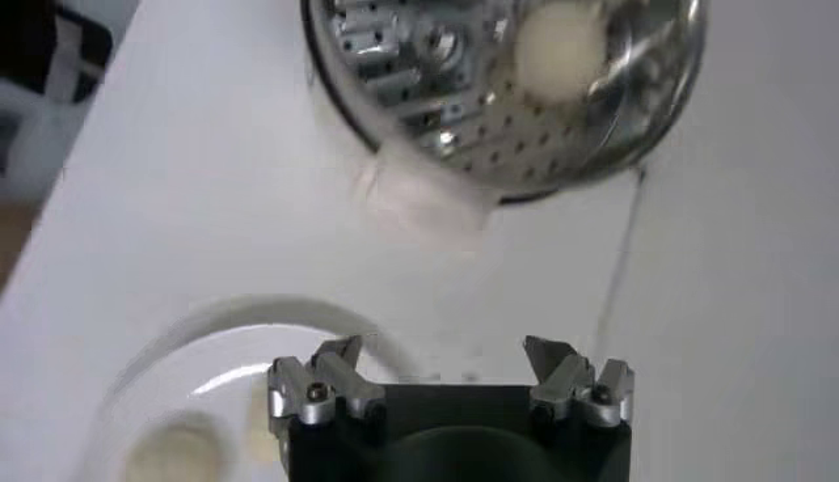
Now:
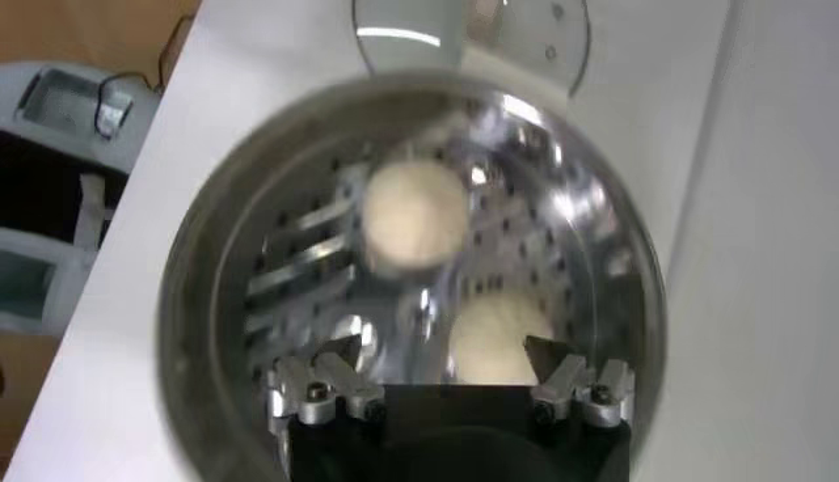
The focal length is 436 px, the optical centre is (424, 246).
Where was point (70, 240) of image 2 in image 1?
[40, 89]
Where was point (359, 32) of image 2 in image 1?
out of view
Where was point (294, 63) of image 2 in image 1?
out of view
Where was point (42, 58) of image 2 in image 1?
out of view
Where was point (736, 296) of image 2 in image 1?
[715, 133]
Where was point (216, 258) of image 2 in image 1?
out of view
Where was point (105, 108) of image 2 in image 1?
out of view
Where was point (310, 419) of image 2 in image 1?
on the gripper
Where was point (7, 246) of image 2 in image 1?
out of view
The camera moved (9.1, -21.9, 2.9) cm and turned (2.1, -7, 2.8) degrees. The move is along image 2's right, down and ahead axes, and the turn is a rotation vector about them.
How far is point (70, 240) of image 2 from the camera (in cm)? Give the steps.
Same point in image 1: (40, 89)
Lens distortion: small
With the camera's turn undone = (40, 89) rotated by (-2.1, 7, -2.8) degrees = (123, 136)
Parallax in y = 136 − 240 = -104 px
Pixels from centre = 136 − 246 = -110 px
Depth = (focal length × move down − pixels from centre × move ahead) / parallax = (436 × (-21.9) − (-110) × 2.9) / (-104) = (-9548.4 − (-319)) / (-104) = -9229.4 / (-104) = 88.7 cm
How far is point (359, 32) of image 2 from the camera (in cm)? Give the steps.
Same point in image 1: out of view, so can't triangulate
Depth by eye ≈ 47.6 cm
